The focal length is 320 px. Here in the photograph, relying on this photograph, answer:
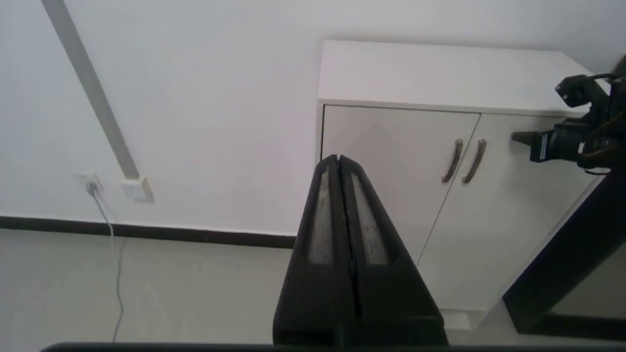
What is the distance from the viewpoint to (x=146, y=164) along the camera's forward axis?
905 mm

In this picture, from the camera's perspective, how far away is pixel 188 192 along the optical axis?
970mm

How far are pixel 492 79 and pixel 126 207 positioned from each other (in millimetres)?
1056

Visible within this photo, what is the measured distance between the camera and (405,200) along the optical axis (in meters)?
0.591

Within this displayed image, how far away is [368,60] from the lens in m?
0.570

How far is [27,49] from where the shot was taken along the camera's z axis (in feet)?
2.288

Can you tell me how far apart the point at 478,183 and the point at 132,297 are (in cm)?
101.3

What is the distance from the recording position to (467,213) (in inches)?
23.77

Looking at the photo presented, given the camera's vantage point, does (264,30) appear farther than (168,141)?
No

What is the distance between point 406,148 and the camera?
0.508 m

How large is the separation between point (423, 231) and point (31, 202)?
120.2 cm

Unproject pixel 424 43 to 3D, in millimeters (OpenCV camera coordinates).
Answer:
(229, -276, 654)

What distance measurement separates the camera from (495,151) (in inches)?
19.93

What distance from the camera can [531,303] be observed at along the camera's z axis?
85.9 cm

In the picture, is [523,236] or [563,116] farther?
[523,236]

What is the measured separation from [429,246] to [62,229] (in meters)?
1.203

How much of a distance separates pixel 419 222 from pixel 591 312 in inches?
22.54

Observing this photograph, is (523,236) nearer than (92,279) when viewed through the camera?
Yes

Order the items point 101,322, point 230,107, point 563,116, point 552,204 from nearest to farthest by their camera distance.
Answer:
point 563,116, point 552,204, point 230,107, point 101,322

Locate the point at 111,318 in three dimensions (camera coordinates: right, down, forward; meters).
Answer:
(-0.589, 0.411, 0.945)

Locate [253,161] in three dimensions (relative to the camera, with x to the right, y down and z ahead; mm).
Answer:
(-156, -48, 878)

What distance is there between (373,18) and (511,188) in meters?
0.405

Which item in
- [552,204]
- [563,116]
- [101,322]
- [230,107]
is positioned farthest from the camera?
[101,322]
